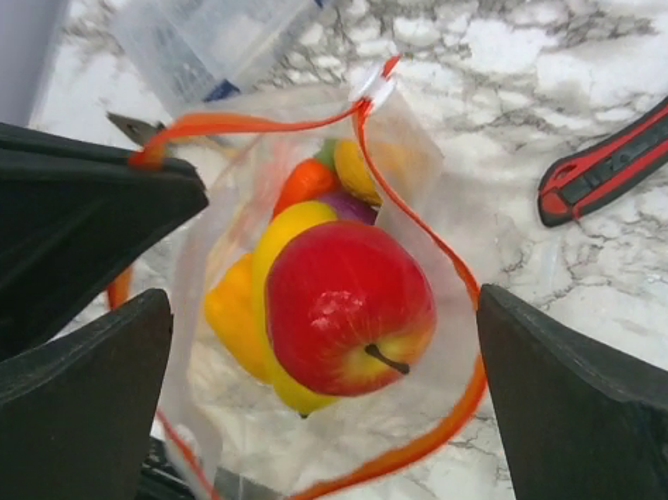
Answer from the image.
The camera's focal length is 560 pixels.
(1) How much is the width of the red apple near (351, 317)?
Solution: 7.5 cm
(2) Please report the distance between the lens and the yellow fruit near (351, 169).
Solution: 34.0 cm
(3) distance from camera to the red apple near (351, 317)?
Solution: 22.3 cm
